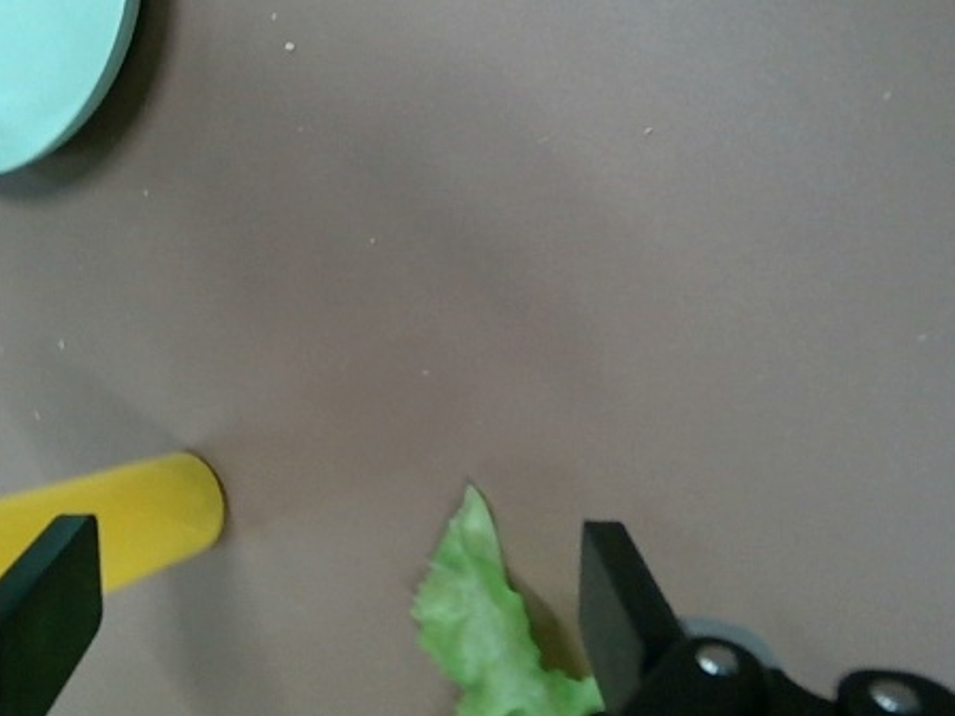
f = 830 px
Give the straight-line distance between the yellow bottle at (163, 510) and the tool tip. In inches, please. It's 8.6 in.
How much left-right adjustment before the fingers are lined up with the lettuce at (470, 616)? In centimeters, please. 3.9 cm to the right, approximately.
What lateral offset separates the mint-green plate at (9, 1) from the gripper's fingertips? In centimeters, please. Probably 20.9 cm to the left.
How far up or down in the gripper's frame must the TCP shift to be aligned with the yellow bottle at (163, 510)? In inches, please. Move the gripper 3.1 in down.
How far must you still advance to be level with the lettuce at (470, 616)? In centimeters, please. Around 14.5 cm forward.
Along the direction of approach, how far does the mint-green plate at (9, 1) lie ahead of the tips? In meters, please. Around 0.325 m forward.
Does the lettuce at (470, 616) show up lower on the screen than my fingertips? Yes.
